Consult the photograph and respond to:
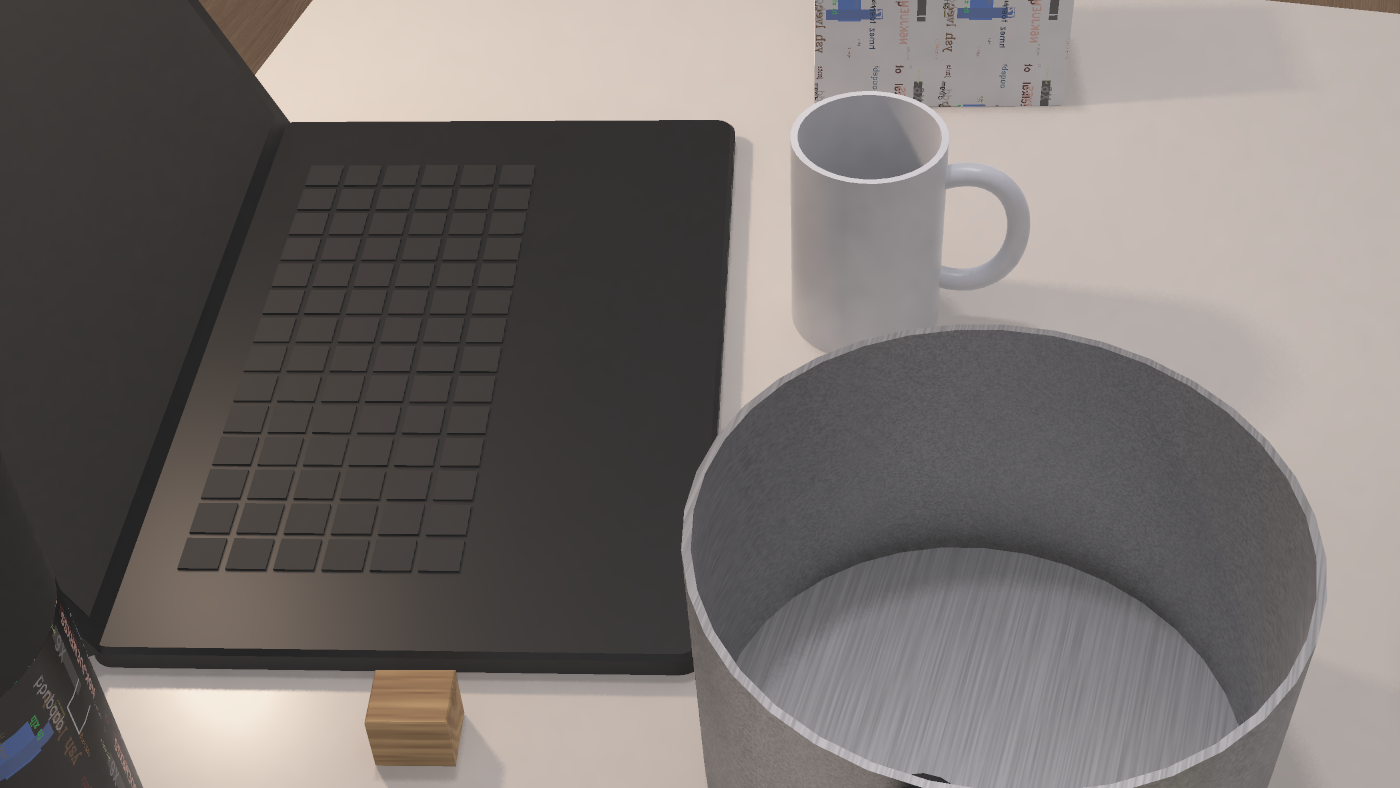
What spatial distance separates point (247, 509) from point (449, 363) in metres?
0.111

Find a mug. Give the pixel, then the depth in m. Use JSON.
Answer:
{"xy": [881, 224], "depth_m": 0.766}

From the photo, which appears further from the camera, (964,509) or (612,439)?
(612,439)

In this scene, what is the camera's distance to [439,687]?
66.3 centimetres

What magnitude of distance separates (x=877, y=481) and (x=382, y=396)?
0.739 ft

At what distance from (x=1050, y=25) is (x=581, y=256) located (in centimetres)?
26.3

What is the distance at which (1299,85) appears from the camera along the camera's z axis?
37.69 inches

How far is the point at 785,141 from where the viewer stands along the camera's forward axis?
0.940 m

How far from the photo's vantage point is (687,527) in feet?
1.949

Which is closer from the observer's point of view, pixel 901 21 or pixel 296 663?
pixel 296 663

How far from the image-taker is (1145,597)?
704 mm

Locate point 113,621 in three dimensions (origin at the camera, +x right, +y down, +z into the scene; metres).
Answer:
(-0.223, 0.087, 0.710)

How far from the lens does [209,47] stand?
0.899m

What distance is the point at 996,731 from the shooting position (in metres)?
0.667

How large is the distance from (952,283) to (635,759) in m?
0.268

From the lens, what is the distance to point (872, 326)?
0.804 meters

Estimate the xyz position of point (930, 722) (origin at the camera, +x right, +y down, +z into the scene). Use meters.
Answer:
(0.083, 0.118, 0.671)
